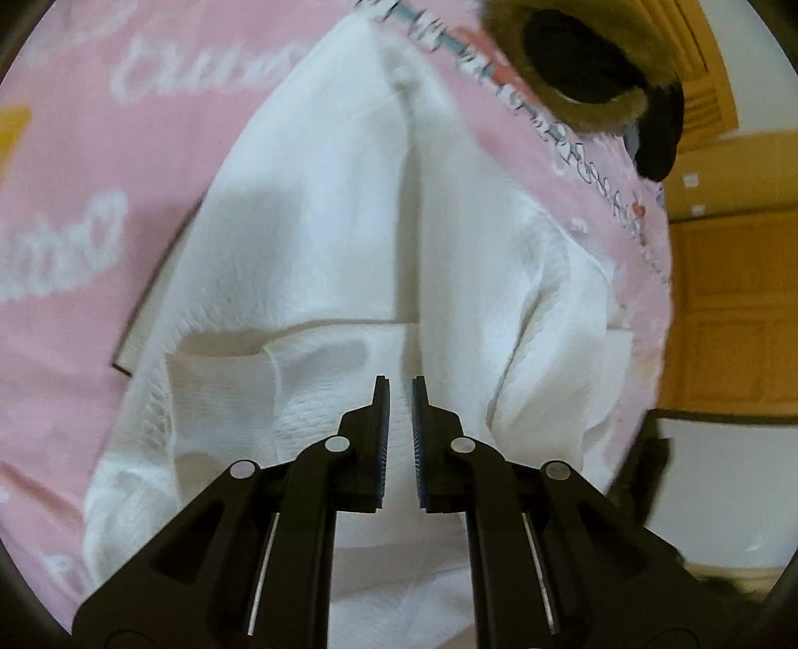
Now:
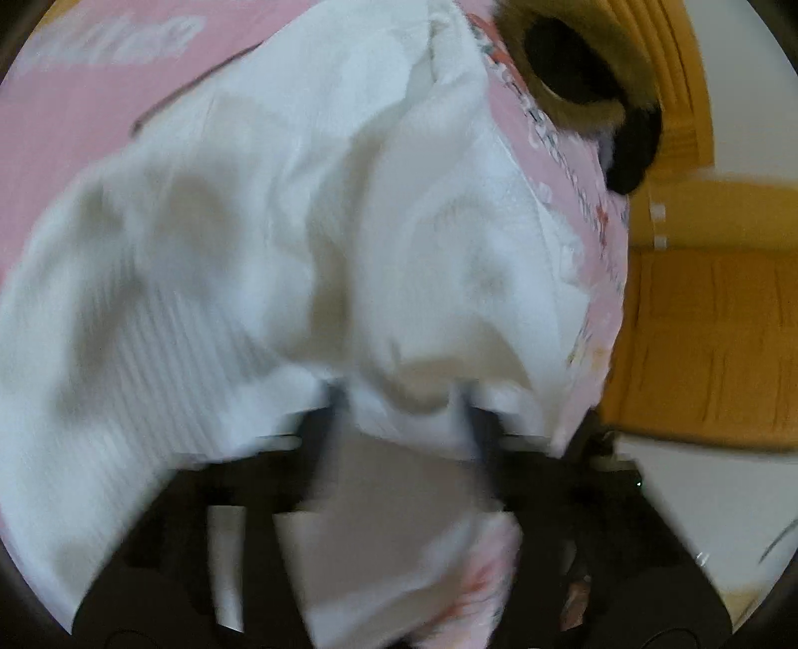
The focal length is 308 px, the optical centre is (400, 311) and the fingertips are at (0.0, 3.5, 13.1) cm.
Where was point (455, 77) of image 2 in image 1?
[444, 152]
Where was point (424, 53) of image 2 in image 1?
[408, 135]
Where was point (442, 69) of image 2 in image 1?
[427, 150]
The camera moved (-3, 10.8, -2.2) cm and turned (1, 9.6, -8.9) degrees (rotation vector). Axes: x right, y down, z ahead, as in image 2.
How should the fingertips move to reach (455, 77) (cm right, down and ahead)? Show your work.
Same point in image 1: (444, 152)
Lens distortion: too large to triangulate
Estimated depth ≈ 19.6 cm
Right of the camera ≈ 4.5 cm
Down from the camera ≈ -19.2 cm
Offset = (right, down, depth) - fingertips = (4.5, -19.2, 19.6) - (0.0, 3.5, 13.1) = (4.5, -22.7, 6.5) cm
Between the fingers? no
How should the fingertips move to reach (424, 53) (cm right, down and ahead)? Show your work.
Same point in image 1: (408, 135)
Lens distortion: too large to triangulate
Estimated depth ≈ 18.3 cm
Right of the camera ≈ 2.0 cm
Down from the camera ≈ -20.9 cm
Offset = (right, down, depth) - fingertips = (2.0, -20.9, 18.3) - (0.0, 3.5, 13.1) = (2.0, -24.4, 5.2) cm
Between the fingers? no
